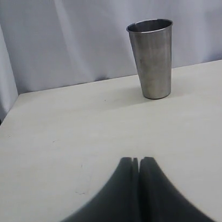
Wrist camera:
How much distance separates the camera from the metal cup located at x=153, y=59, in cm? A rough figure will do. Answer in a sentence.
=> The metal cup located at x=153, y=59 sits 51 centimeters from the camera.
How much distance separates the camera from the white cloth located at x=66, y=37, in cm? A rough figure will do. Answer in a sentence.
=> The white cloth located at x=66, y=37 sits 62 centimeters from the camera.
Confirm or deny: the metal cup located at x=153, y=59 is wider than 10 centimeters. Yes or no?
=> No.
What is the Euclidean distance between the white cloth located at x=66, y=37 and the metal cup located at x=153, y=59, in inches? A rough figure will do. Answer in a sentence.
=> The distance from the white cloth located at x=66, y=37 to the metal cup located at x=153, y=59 is 9 inches.
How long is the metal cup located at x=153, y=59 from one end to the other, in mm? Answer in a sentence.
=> The maximum extent of the metal cup located at x=153, y=59 is roughly 163 millimeters.
